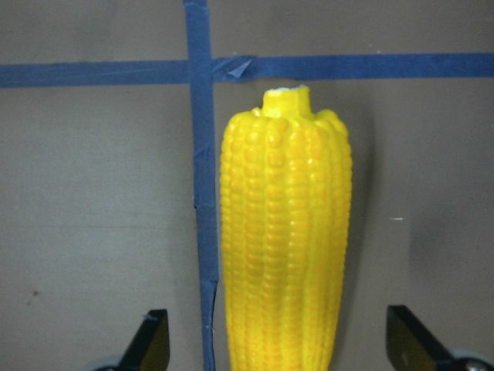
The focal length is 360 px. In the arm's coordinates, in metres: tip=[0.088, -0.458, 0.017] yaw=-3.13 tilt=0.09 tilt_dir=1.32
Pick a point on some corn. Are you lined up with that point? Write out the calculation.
Corn: at (285, 174)
Where the gripper would land: (275, 315)
Offset right in the image ~ 0.003 m
Offset up in the image ~ 0.068 m
Image right, in the arm's axes = (cos(yaw), sin(yaw)) = (cos(-3.13), sin(-3.13)) = (-1.000, -0.012)
Image up, in the arm's axes = (-sin(yaw), cos(yaw)) = (0.012, -1.000)
Move = offset right * image right + offset up * image up = 0.003 * (-1.000, -0.012) + 0.068 * (0.012, -1.000) = (-0.002, -0.068) m
New position = tip + move = (0.088, -0.458) + (-0.002, -0.068) = (0.086, -0.526) m
Distance to move = sqrt((-0.002)**2 + (-0.068)**2) = 0.068 m
Lined up (within 0.02 m)? 0.068 >= 0.02, so no
